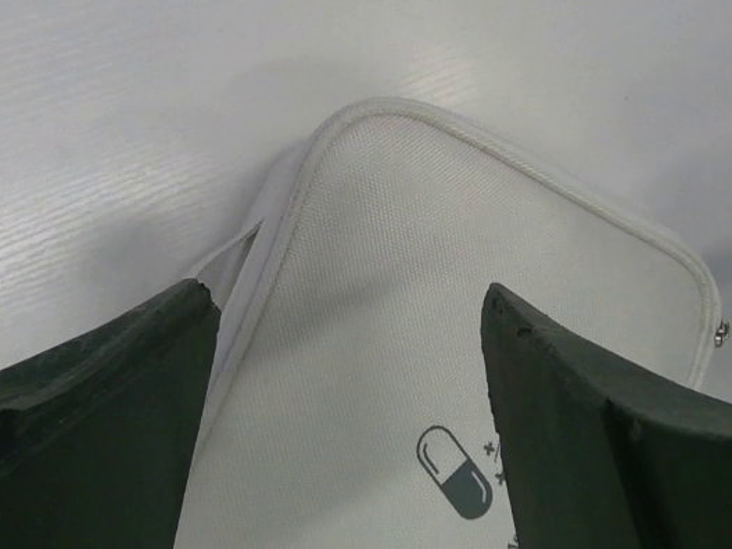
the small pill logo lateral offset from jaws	3.5 centimetres to the right
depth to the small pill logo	22.8 centimetres
